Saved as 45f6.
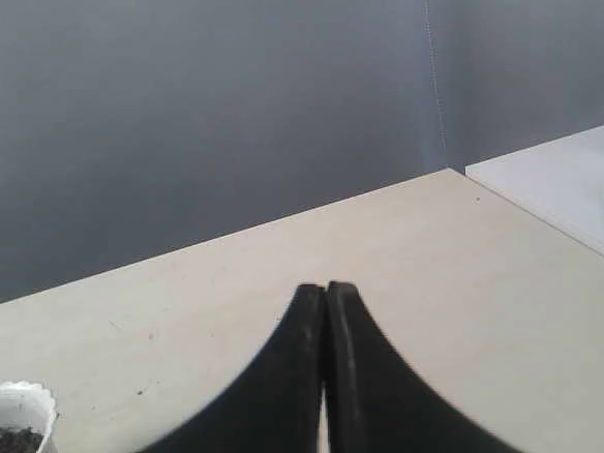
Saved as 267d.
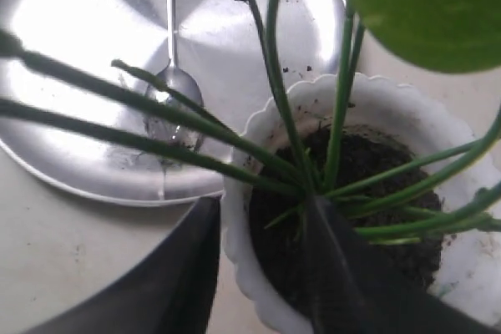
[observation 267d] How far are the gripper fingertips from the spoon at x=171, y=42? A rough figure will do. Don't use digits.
Twenty-one centimetres
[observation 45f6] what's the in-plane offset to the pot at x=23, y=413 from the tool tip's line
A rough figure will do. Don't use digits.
Twenty-one centimetres to the left, twenty centimetres down
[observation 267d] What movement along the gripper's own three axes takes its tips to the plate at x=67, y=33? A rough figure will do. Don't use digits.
Fourteen centimetres to the left, two centimetres up, nineteen centimetres forward
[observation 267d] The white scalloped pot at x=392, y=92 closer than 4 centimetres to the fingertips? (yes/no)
No
